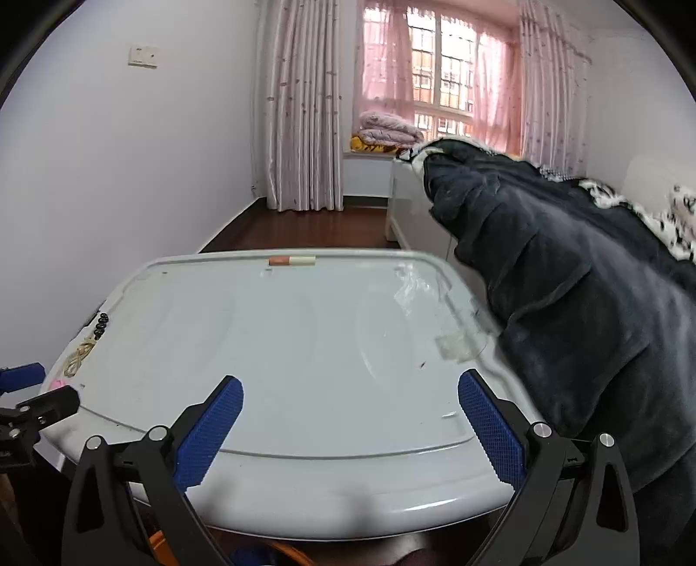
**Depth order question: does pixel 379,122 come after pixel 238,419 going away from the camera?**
yes

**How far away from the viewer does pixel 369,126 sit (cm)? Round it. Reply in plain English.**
About 172 cm from the camera.

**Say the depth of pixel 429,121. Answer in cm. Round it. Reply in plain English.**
217 cm from the camera.

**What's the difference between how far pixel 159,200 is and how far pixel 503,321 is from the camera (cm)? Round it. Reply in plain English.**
42 cm behind.

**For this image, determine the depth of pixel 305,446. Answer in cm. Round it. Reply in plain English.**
Maybe 21 cm.

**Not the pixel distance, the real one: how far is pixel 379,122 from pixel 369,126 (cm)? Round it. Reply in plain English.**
Straight line: 8 cm.

